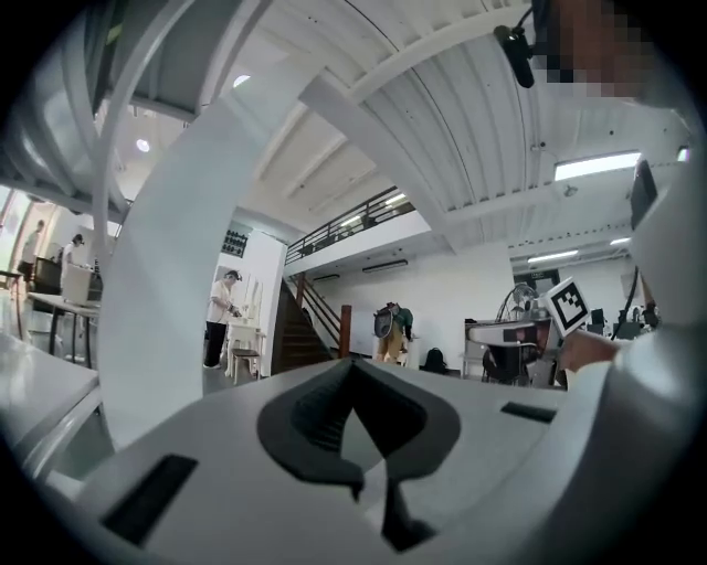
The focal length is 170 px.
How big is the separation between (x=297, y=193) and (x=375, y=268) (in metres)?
4.826

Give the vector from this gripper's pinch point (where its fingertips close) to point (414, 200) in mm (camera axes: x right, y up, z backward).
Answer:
(749, 987, -1684)

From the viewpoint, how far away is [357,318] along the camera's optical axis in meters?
4.583

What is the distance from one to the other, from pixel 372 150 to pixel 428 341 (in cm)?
341.2

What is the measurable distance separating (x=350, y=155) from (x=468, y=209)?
13.813 ft

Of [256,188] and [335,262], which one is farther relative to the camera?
[256,188]

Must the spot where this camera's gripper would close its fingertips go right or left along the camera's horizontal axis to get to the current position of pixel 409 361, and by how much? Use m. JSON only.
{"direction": "right", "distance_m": 1.161}

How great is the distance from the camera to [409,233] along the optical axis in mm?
2690

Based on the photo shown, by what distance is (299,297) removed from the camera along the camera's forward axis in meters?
4.969

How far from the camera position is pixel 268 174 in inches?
209.29

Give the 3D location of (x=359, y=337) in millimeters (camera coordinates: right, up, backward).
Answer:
(233, -1619, -4415)

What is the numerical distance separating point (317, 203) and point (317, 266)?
3.770 m

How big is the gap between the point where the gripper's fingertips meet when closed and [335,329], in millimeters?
3811

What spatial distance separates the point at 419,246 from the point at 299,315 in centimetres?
341.5

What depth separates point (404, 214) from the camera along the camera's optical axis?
9.217 feet

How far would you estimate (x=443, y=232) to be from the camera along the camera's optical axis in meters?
2.404

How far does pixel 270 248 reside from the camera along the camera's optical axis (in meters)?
2.875

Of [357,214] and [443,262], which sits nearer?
[443,262]

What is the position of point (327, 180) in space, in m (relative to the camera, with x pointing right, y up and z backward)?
(-0.872, 3.651, -5.599)

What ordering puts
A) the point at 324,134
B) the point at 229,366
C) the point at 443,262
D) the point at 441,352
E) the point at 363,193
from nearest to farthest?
the point at 229,366 → the point at 441,352 → the point at 443,262 → the point at 324,134 → the point at 363,193

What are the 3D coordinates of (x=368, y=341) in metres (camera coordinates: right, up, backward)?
(0.456, -1.665, -4.193)

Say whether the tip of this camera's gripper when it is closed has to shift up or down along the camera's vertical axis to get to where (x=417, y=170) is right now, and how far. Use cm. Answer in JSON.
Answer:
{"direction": "up", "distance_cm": 124.8}

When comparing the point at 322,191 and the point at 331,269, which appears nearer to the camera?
the point at 331,269

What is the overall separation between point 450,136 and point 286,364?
3784 millimetres

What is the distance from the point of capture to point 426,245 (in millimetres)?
3322

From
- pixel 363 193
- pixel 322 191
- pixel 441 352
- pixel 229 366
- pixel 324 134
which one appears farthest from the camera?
pixel 322 191

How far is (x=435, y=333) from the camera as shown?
309.3cm
